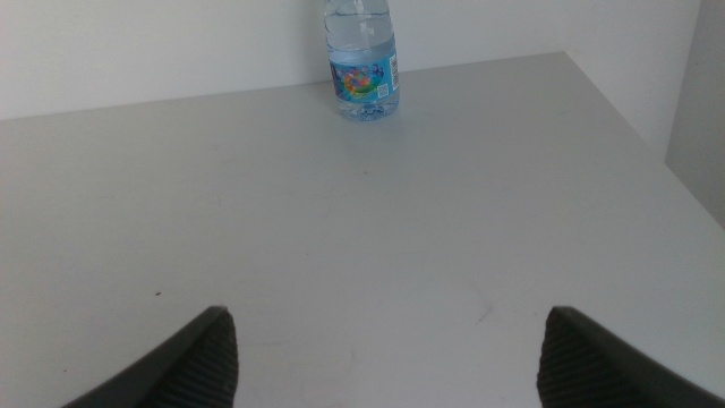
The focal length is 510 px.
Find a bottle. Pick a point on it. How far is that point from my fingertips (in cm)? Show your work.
Where the fingertips would meet: at (390, 339), depth ~ 11.9 cm
Bottle: at (358, 26), depth ~ 46.8 cm
Ahead = object depth - fingertip depth = 46.8 - 11.9 = 34.9 cm
Right of the fingertips ~ -1.0 cm
Down from the fingertips ~ -19.2 cm
Distance = sqrt(ahead**2 + right**2 + down**2) = sqrt(34.9**2 + (-1.0)**2 + (-19.2)**2) = 39.8 cm
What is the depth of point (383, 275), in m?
0.334
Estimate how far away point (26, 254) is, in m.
0.403
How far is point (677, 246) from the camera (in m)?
0.325
